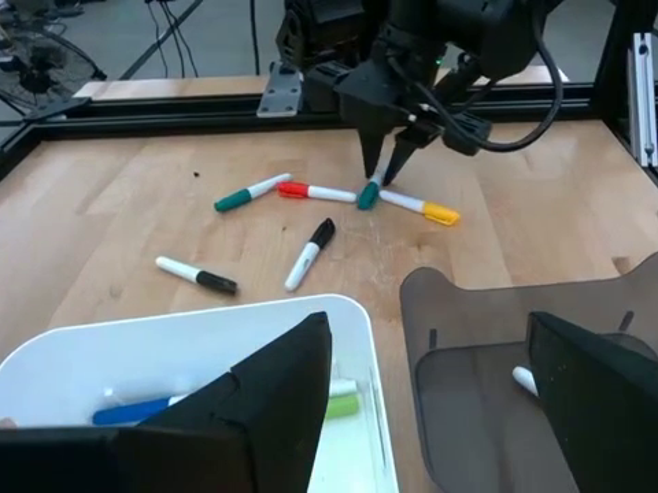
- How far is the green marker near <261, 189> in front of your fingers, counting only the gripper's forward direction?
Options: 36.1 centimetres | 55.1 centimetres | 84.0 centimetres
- 36.1 centimetres
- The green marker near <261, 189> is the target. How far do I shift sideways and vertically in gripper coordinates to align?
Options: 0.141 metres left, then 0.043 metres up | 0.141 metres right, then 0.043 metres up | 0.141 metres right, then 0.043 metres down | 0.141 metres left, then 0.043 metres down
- 0.141 metres left, then 0.043 metres down
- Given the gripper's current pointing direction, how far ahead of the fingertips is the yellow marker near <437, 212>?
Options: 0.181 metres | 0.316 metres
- 0.316 metres
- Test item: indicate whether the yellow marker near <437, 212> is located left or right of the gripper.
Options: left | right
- right
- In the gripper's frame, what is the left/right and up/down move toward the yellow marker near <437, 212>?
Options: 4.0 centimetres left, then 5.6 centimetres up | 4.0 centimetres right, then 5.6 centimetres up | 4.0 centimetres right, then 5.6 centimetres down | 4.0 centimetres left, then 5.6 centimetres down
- 4.0 centimetres right, then 5.6 centimetres down
